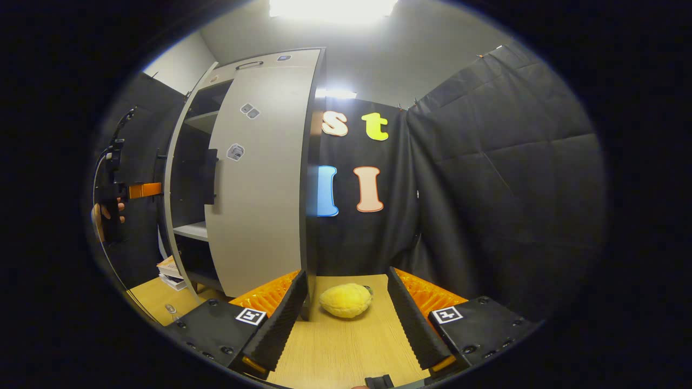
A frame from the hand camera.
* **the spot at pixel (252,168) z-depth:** 35 cm.
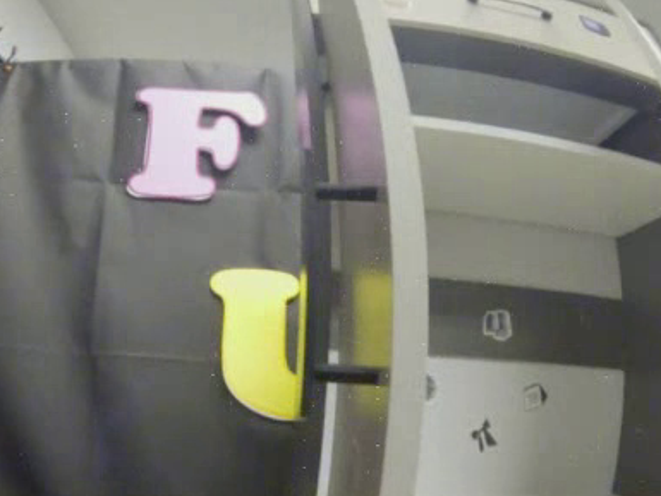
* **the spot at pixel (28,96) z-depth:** 95 cm.
